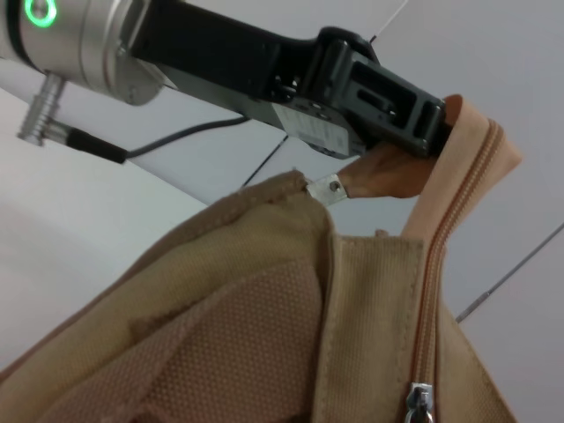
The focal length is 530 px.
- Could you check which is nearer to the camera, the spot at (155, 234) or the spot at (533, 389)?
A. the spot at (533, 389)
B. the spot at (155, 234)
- A
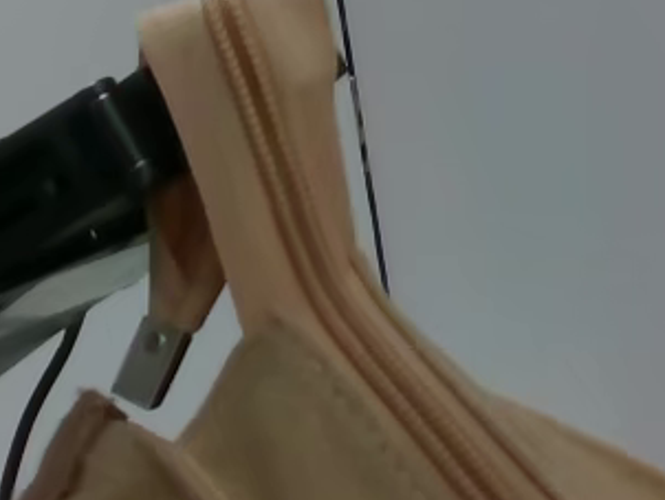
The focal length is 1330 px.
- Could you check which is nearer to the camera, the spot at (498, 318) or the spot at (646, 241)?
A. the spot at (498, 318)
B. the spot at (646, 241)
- B
